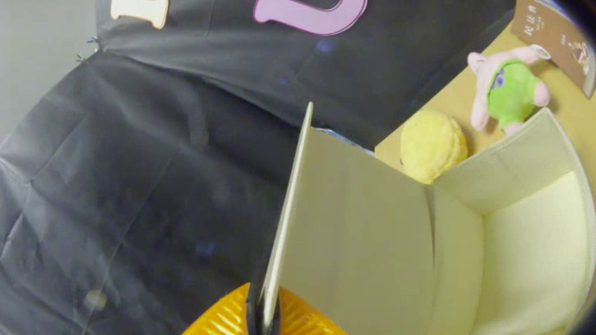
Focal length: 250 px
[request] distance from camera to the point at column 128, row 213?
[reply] Around 56.2 cm.
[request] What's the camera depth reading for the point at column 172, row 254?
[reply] Around 55.2 cm.
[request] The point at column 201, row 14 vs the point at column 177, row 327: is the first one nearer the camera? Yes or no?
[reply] No.
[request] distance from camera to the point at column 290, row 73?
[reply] Around 80.1 cm.
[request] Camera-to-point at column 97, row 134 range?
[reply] Around 63.5 cm.
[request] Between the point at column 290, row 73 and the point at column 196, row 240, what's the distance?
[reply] Around 66.2 cm.
